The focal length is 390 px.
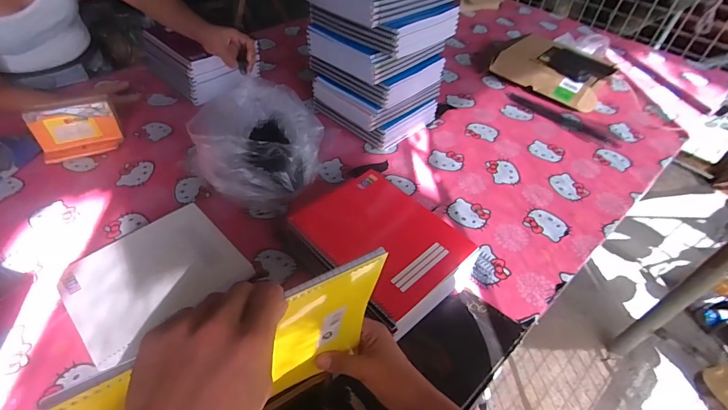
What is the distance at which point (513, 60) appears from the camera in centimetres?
118.9

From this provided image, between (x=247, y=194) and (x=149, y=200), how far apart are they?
0.705 feet

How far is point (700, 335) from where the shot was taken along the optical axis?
180.2 cm

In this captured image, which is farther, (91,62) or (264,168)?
(91,62)

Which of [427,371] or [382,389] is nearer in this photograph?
[382,389]

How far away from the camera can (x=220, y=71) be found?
0.985m

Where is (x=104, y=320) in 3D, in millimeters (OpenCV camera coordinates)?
(-388, 173, 570)

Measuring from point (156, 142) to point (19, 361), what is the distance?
0.535m

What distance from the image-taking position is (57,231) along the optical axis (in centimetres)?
71.7

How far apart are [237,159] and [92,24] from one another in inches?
72.62

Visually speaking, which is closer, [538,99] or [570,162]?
[570,162]

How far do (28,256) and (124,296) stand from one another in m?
0.237

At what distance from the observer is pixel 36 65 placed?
0.988 metres

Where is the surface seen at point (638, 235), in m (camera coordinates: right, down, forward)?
(1.332, 0.145, 1.955)

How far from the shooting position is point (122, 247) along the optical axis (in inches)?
25.97

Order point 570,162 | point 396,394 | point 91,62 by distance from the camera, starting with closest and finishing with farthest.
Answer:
point 396,394
point 570,162
point 91,62

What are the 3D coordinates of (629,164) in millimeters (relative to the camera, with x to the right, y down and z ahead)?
(640, -98, 967)

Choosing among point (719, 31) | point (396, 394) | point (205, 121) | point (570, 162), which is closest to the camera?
point (396, 394)

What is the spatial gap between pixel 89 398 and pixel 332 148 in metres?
0.750

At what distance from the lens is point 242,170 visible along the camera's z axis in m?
0.732

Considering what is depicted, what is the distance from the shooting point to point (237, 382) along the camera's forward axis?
217 millimetres

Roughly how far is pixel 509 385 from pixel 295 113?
1.270 meters

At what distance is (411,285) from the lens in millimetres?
589
